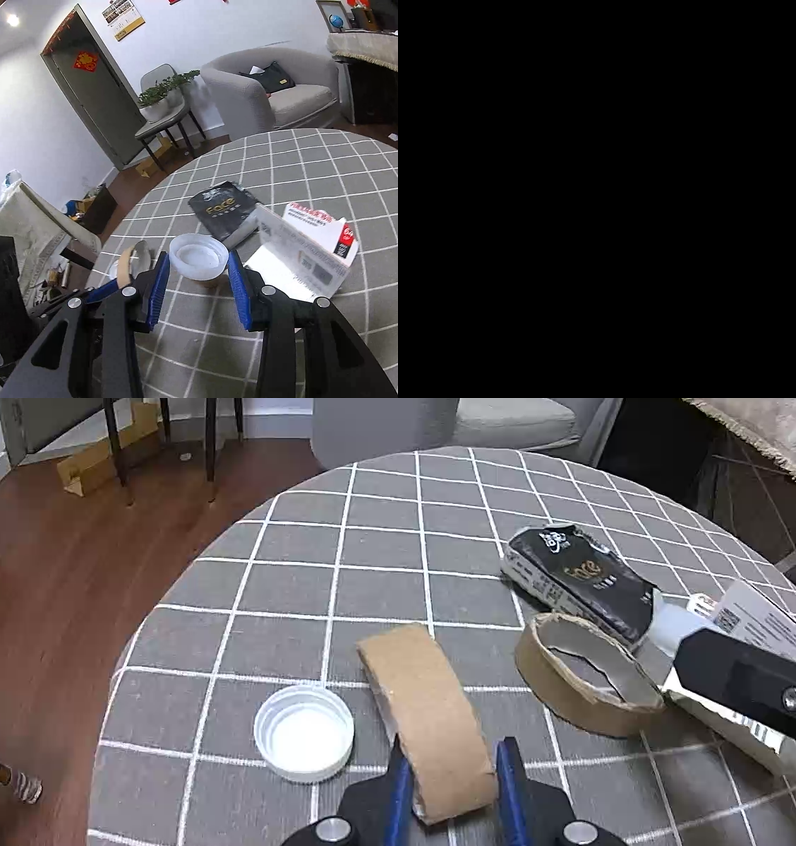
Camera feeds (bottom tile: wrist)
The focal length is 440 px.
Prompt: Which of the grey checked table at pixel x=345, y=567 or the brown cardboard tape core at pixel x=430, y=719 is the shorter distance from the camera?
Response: The brown cardboard tape core

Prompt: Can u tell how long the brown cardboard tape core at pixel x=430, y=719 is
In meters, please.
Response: 0.059 meters

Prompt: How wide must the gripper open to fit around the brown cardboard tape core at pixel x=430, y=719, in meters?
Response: 0.021 meters

